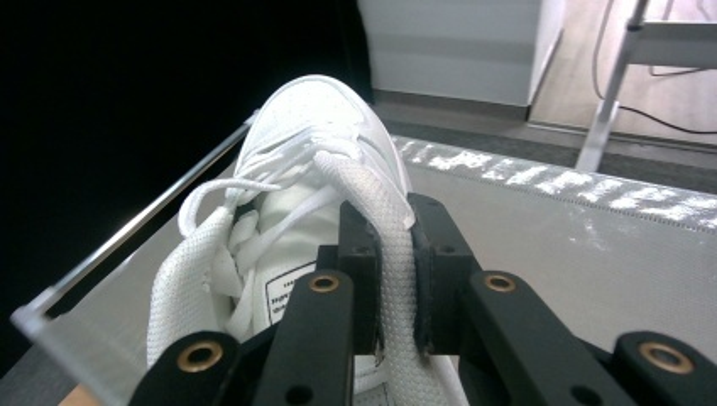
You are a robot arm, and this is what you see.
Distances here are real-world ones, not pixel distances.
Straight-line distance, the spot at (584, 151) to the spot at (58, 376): 1.89m.
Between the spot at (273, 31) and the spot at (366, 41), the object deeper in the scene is the spot at (366, 41).
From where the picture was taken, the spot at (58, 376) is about 1.06m away.
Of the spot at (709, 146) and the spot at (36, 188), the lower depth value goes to the spot at (36, 188).
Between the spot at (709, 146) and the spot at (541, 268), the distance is 1.65m.
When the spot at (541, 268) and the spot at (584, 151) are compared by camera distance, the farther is the spot at (584, 151).
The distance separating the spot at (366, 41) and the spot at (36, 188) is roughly 1.33m.
